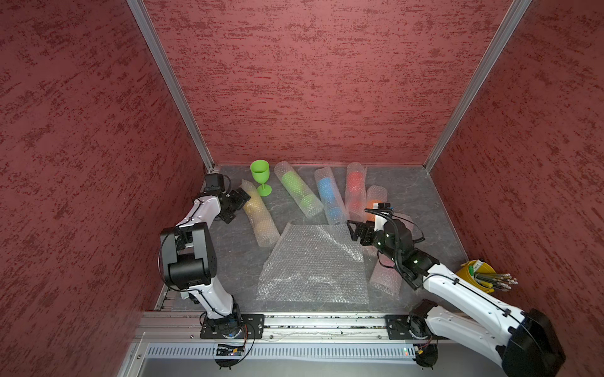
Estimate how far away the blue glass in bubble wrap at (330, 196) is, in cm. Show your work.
Physical span ≈ 10.4 cm
Opposite edges: (319, 200), (340, 192)
Apparent span = √((340 − 319)² + (200 − 192)²) = 22 px
Focal length ≈ 230 px
Depth = focal length × physical span / apparent span = 230 × 10.4 / 22 = 108.7 cm
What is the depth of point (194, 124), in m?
1.06
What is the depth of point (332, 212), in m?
0.96
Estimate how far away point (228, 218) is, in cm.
85.8
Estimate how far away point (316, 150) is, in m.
1.17
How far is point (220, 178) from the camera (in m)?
0.79
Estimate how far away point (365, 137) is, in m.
1.11
